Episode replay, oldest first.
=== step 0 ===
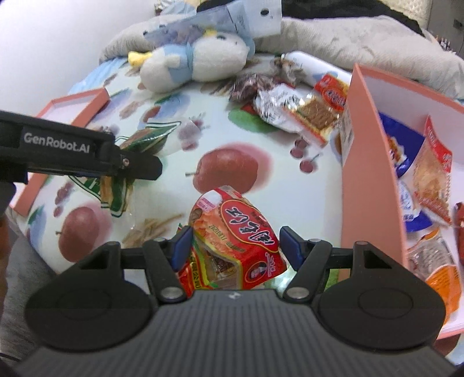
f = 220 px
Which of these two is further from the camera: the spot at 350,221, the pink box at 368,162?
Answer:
The spot at 350,221.
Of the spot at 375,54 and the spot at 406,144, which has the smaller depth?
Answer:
The spot at 406,144.
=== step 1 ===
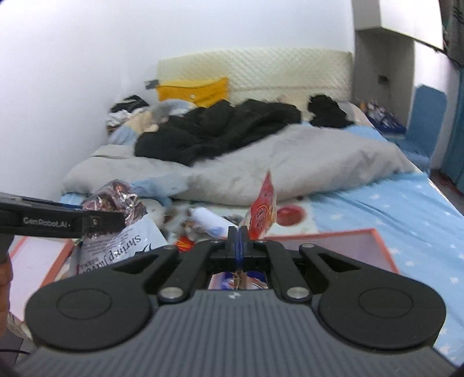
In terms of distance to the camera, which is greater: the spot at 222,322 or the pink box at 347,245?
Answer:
The pink box at 347,245.
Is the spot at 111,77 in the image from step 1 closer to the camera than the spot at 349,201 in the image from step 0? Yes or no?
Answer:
No.
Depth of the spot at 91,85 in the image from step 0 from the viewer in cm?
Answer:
51.9 cm.
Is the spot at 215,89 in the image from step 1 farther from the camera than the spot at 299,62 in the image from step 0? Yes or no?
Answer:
Yes.
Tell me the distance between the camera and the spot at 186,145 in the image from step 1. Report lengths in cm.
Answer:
80.4 cm.
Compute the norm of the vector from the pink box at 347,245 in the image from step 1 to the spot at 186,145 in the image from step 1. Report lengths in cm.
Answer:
65.1 cm.
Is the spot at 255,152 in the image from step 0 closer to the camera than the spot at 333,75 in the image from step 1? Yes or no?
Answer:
Yes.
